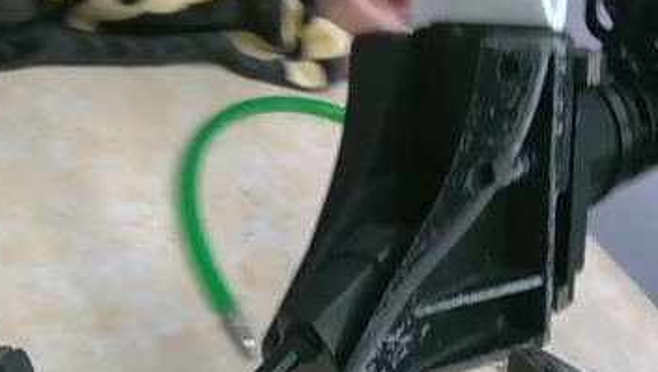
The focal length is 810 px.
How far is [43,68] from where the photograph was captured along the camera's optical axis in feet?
1.844

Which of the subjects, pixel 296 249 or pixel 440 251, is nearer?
pixel 440 251

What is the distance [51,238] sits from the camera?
46.4 cm

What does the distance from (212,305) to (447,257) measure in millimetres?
275

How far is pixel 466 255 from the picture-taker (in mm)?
252

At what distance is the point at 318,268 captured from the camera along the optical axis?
25.8 centimetres

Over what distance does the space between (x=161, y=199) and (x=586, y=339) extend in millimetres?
388

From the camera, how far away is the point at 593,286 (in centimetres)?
76.6

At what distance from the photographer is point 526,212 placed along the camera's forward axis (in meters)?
0.256

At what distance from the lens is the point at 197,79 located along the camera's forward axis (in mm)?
653

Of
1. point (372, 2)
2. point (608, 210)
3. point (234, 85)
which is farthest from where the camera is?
point (608, 210)

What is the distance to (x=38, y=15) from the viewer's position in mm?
567

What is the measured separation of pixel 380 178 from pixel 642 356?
0.543 m

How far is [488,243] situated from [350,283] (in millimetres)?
49

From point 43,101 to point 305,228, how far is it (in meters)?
0.204

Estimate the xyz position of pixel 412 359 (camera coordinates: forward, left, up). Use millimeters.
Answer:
(244, -25, -53)

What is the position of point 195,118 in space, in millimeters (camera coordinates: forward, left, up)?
(616, 103, 50)

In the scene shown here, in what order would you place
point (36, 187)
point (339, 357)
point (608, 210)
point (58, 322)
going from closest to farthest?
point (339, 357) < point (58, 322) < point (36, 187) < point (608, 210)

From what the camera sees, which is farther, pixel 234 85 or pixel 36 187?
pixel 234 85

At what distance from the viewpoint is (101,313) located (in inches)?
17.55

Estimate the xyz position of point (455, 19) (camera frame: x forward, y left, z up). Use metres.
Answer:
(0.279, -0.041, 0.055)

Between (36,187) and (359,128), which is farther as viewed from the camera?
(36,187)

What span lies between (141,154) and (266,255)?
0.111m
